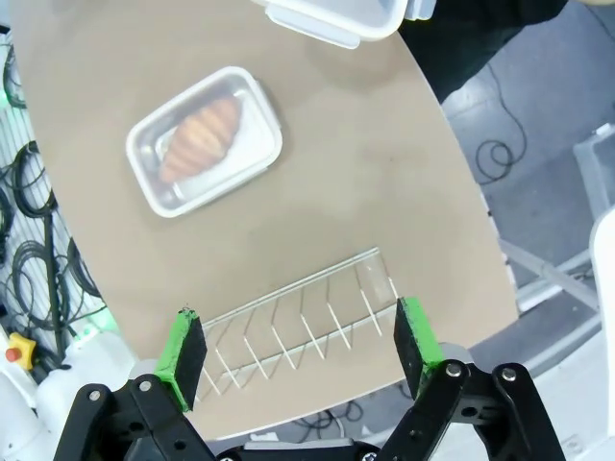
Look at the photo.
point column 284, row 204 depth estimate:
46.4 cm.
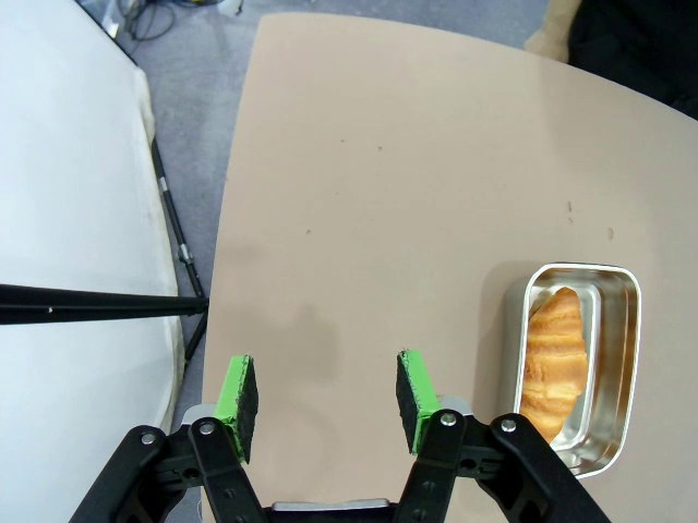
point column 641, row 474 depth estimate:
31.5 cm.
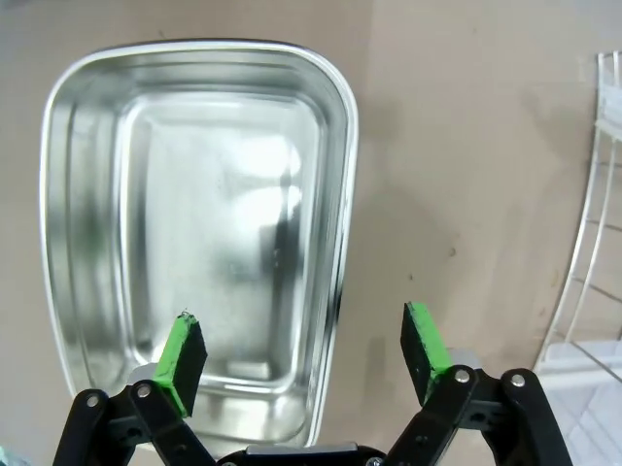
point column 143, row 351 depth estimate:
18.6 cm.
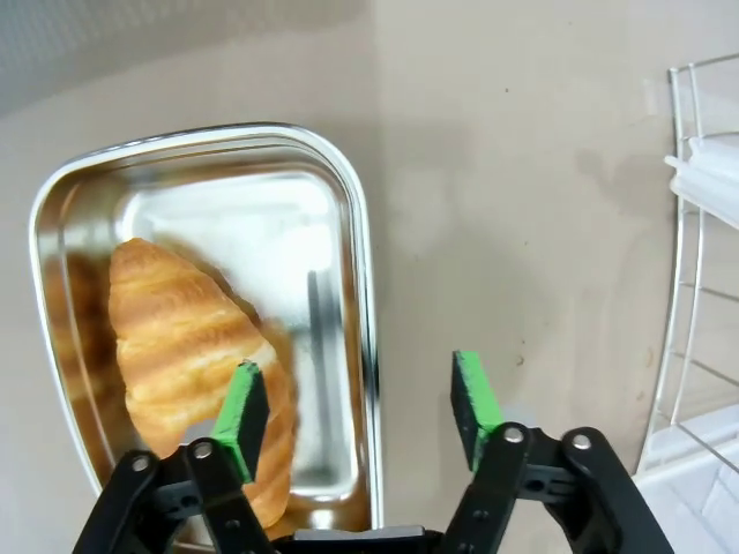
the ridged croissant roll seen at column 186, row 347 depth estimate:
15.3 cm.
